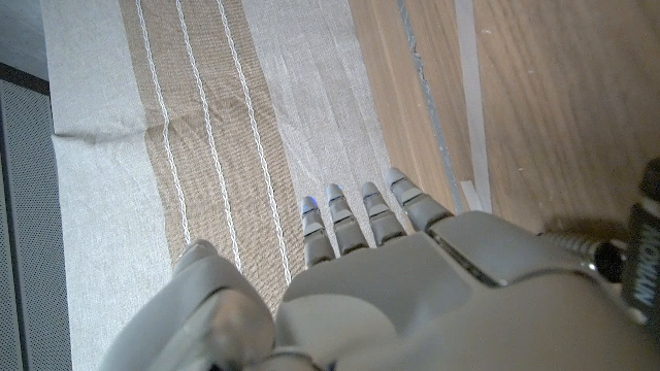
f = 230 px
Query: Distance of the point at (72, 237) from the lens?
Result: 57.9 cm.
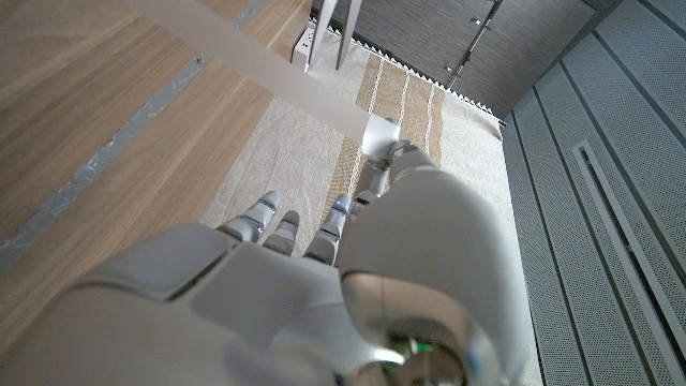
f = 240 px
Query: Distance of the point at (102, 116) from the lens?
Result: 19.7 cm.
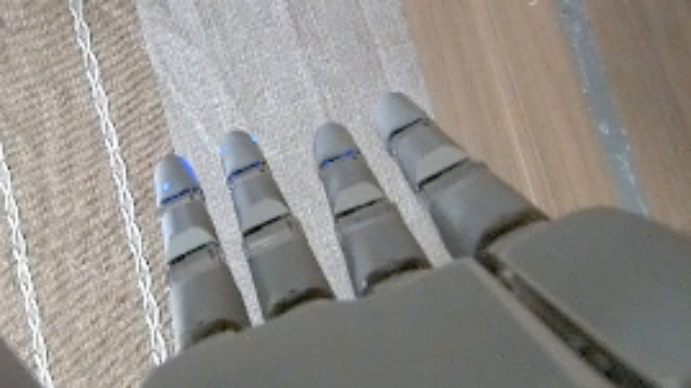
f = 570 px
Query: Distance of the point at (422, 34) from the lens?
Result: 47.5 cm.
